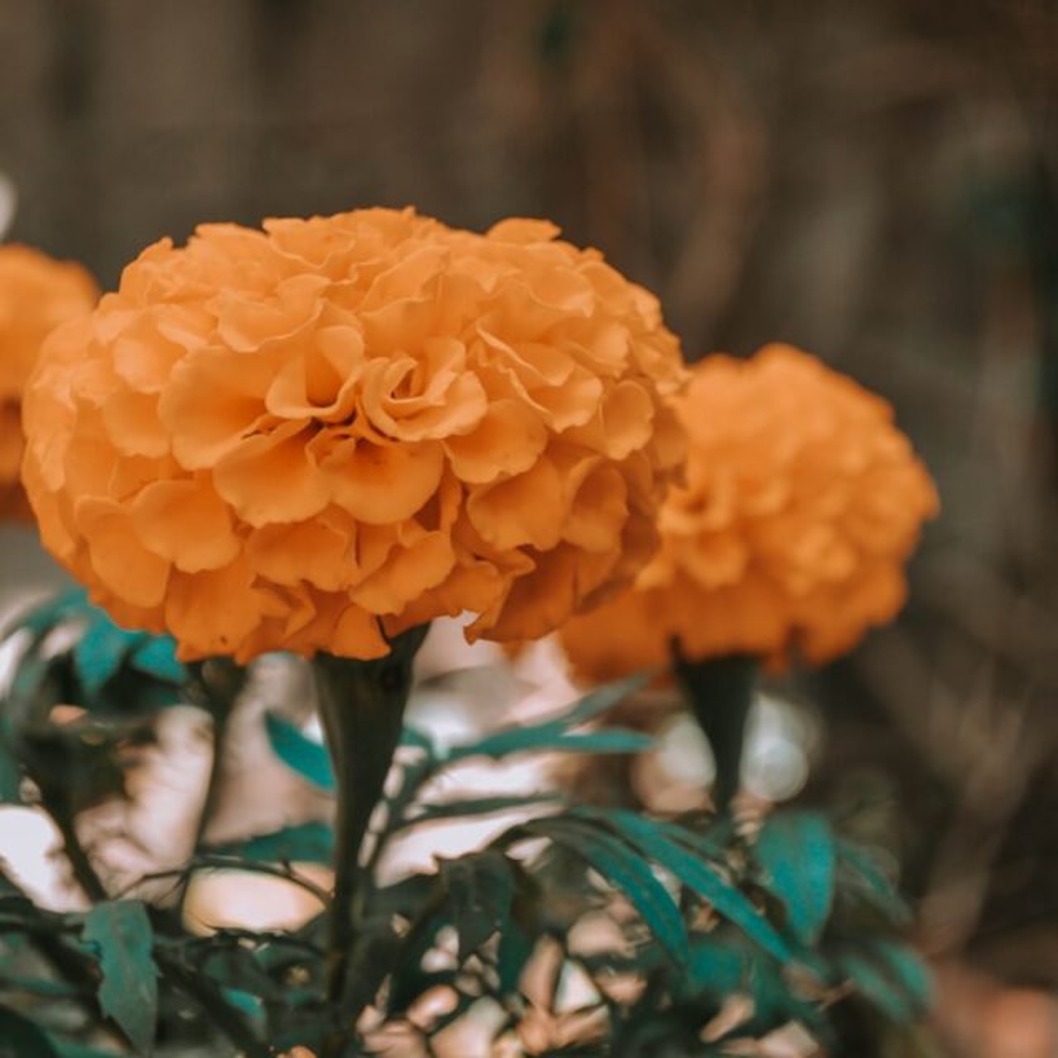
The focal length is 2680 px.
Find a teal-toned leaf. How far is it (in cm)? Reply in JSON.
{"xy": [693, 876], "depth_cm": 31.8}
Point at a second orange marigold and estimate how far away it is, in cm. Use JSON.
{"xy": [771, 524], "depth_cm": 42.9}
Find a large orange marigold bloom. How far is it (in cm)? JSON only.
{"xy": [352, 433], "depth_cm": 30.4}
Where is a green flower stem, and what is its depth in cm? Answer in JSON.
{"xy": [359, 777], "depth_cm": 33.2}
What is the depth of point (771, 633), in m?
0.429
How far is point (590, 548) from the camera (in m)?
0.308
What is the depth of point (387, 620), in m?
0.306
